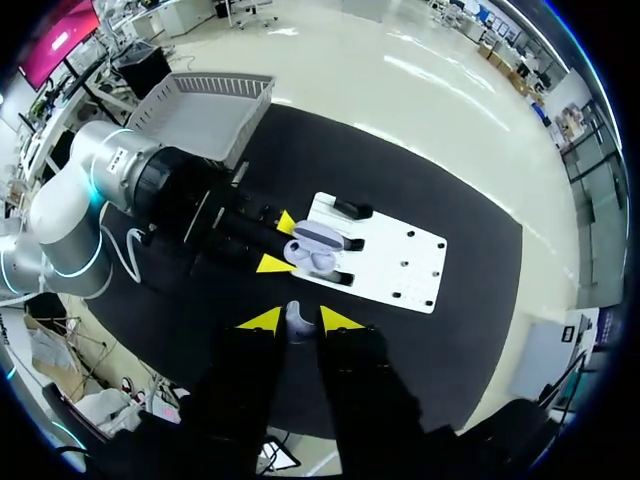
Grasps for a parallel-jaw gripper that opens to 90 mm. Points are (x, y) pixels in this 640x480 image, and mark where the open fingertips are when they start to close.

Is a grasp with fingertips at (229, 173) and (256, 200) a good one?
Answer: Yes

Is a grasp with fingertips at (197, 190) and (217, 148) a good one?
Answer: No

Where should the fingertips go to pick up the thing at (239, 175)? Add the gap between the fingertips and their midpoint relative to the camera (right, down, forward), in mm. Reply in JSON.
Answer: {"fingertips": [[230, 182], [256, 184]], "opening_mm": 31, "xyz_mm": [-73, -57, 229]}

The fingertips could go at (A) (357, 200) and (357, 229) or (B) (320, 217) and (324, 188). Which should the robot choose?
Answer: A

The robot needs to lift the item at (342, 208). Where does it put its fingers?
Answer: [[342, 226], [358, 198]]

